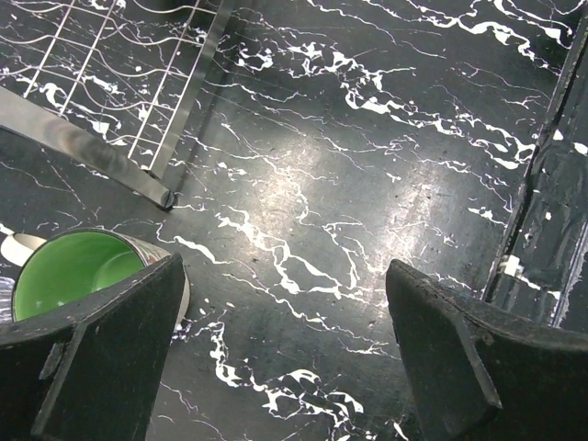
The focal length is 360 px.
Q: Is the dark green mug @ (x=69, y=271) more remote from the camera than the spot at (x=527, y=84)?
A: No
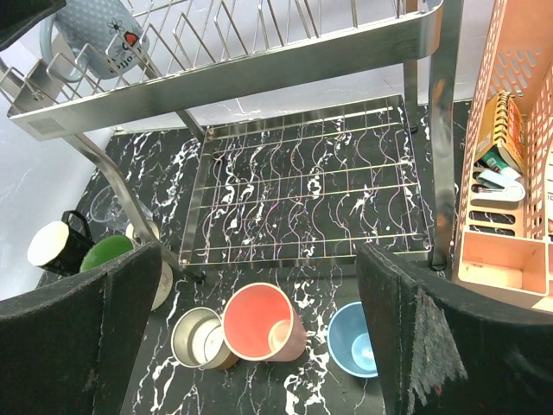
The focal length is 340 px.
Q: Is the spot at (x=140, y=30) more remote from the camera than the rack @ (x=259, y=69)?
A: Yes
